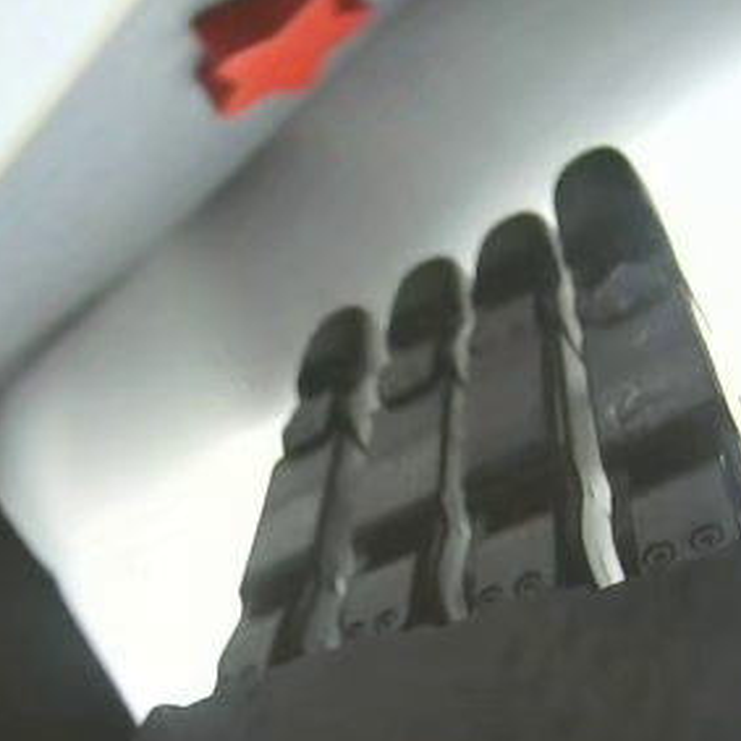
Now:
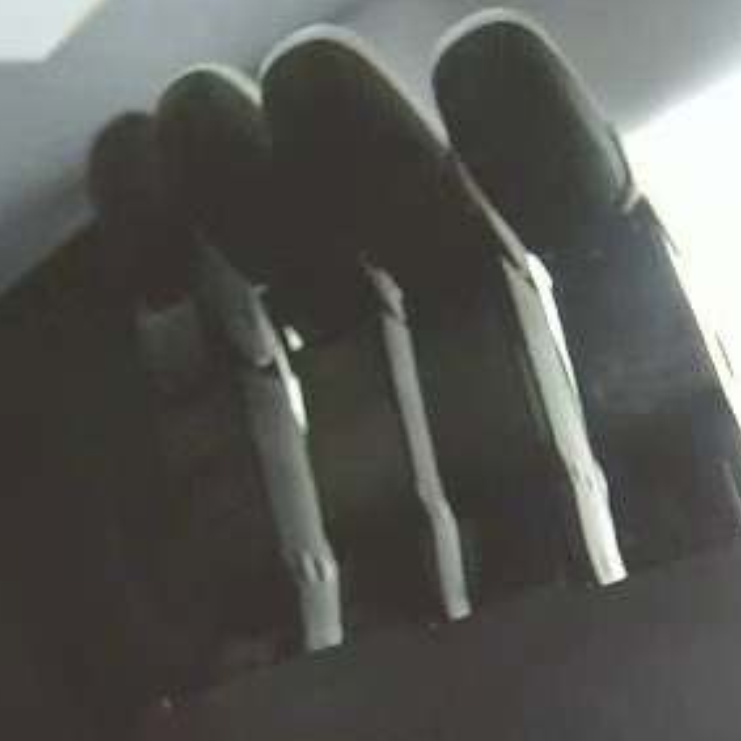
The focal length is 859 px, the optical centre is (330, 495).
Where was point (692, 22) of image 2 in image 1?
[378, 277]
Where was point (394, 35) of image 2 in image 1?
[160, 295]
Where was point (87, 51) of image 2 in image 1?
out of view
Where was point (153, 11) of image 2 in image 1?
out of view
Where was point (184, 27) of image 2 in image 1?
out of view
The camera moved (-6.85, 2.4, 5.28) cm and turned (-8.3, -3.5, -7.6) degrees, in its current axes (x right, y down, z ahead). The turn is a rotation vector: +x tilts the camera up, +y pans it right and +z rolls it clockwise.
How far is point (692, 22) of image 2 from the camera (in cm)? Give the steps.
Same point in image 1: (378, 277)
Lens distortion: small
Corrected for the turn = (378, 277) rotated by (8.3, 3.5, 7.6) degrees = (473, 149)
Parallax in x = 473 - 692 = -219 px
Pixels from centre = 473 - 330 = 143 px
Depth = (focal length * move right - pixels from centre * move ahead) / parallax = (859 * (-6.85) - 143 * 5.28) / (-219) = (-5884.15 - 755.04) / (-219) = -6639.19 / (-219) = 30.3 cm
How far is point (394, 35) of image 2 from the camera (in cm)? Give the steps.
Same point in image 1: (160, 295)
Lens distortion: small
Corrected for the turn = (160, 295) rotated by (8.3, 3.5, 7.6) degrees = (244, 143)
Parallax in x = 244 - 394 = -150 px
Pixels from centre = 244 - 330 = -86 px
Depth = (focal length * move right - pixels from centre * move ahead) / parallax = (859 * (-6.85) - (-86) * 5.28) / (-150) = (-5884.15 - (-454.08)) / (-150) = -5430.07 / (-150) = 36.2 cm
